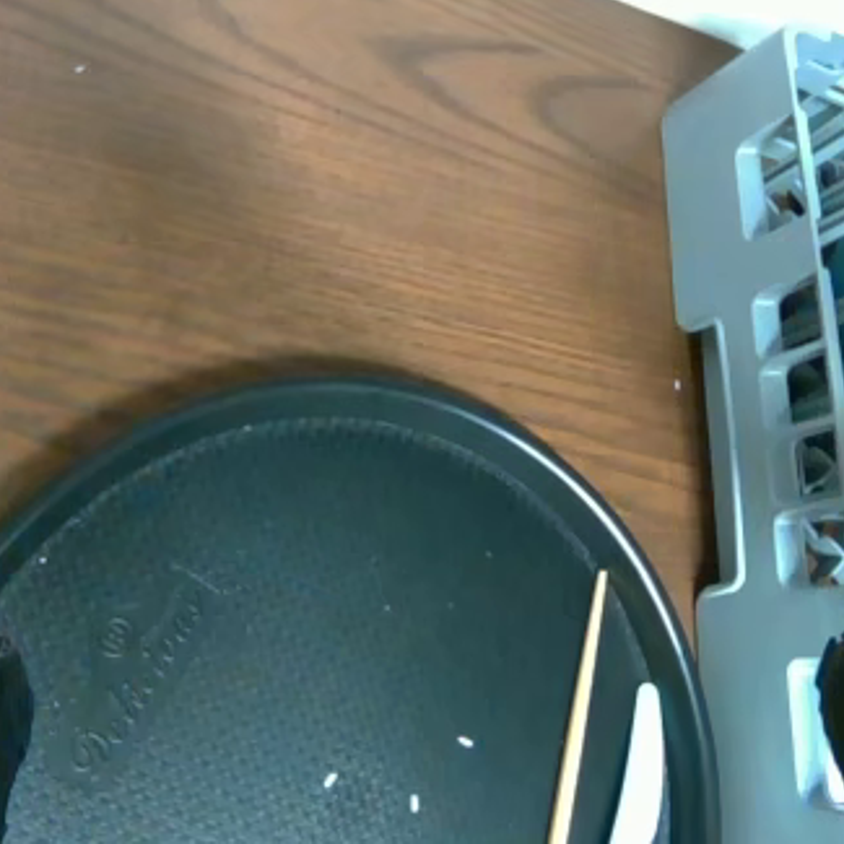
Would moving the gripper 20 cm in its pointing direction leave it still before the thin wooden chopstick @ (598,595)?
yes

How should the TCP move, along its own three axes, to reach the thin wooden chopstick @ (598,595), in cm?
right 8.5 cm, down 21.4 cm, forward 26.3 cm

